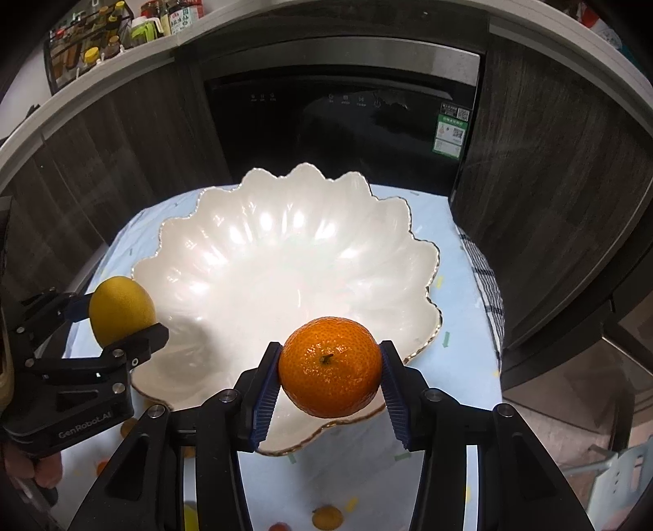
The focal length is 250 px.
The orange tangerine less wide than 8.9 cm? Write 1 for yes and 0 for no. Answer: 1
If I drew a straight line from the orange tangerine at pixel (331, 368) to the dark oven at pixel (343, 110), how long would it be? Answer: About 41.2 cm, straight-line.
Which is closer to where the photo was taken from, the orange tangerine or the lemon? Answer: The orange tangerine is closest.
